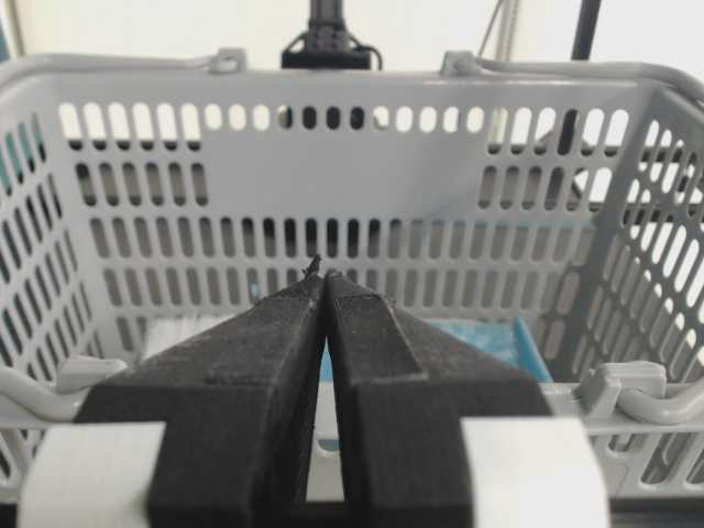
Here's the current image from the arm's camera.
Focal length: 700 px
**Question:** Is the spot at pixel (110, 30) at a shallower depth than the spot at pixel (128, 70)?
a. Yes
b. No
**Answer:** b. No

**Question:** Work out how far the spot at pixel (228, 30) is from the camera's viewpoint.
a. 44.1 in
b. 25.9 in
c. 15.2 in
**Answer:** a. 44.1 in

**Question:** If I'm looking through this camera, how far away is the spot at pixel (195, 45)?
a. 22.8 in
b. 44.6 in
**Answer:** b. 44.6 in

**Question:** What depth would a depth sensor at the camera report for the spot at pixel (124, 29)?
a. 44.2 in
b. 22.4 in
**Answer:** a. 44.2 in

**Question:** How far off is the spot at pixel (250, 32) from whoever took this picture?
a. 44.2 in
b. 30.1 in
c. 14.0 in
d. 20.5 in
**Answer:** a. 44.2 in

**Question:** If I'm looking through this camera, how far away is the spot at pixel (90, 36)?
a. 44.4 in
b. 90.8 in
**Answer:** a. 44.4 in

